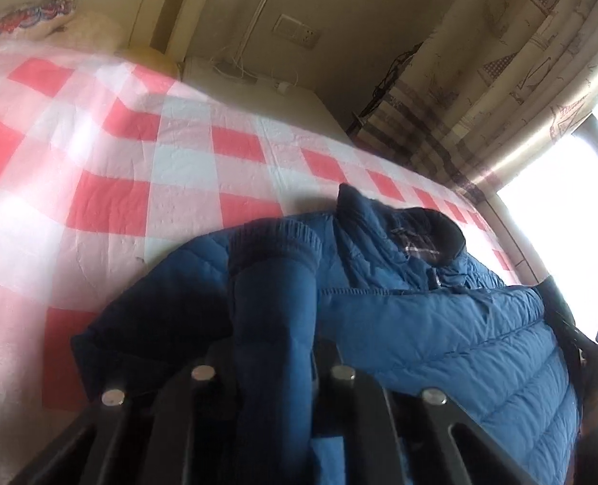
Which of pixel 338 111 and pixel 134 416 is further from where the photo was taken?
pixel 338 111

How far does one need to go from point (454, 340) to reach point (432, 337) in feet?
0.087

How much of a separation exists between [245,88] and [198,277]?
802mm

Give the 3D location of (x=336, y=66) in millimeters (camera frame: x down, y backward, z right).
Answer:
(-688, -1011, 160)

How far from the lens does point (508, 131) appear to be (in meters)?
0.522

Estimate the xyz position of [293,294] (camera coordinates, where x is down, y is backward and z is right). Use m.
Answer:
(0.018, -0.102, -0.002)

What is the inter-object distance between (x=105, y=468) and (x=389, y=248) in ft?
0.810

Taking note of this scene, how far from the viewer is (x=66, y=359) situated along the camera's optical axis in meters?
0.103

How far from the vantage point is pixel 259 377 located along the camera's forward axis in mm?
81

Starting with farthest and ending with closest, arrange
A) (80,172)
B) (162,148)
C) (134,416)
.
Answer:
(162,148) → (80,172) → (134,416)

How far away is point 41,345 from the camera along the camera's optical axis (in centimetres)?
9.6

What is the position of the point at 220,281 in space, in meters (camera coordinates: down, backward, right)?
(0.022, -0.159, -0.043)

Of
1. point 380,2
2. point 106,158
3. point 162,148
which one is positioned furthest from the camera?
point 380,2

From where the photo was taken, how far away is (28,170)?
0.399 ft

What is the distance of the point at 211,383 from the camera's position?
0.262 feet

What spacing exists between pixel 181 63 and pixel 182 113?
2.284 feet

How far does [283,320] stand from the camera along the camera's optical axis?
3.74 inches

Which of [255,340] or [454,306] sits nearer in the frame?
[255,340]

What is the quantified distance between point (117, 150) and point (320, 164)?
0.231 metres

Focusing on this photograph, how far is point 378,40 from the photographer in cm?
94.4

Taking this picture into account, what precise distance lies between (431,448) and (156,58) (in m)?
0.966

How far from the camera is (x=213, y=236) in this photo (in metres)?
0.187
